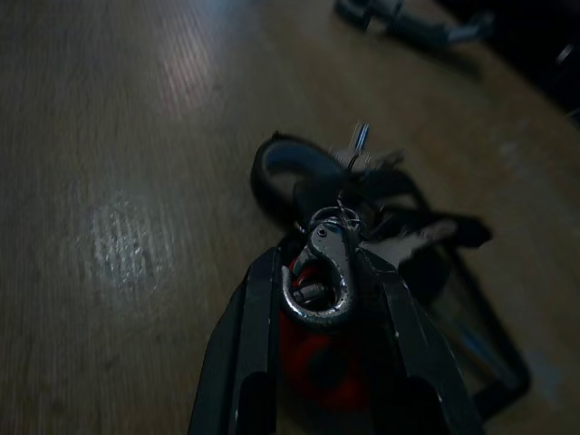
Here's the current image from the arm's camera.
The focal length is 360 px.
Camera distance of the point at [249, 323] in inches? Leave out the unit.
3.0
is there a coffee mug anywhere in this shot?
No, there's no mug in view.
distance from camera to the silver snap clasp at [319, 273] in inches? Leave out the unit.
4.3
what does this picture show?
A dim, blurry close-up of gripper fingers at a bunch of keys with a metal clasp and dark straps, over a wooden surface.
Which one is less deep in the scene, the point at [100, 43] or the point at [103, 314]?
point at [103, 314]
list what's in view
keys, metal clasp, dark straps, something red, gripper fingers, wooden surface
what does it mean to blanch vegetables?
boil briefly, then chill in ice water
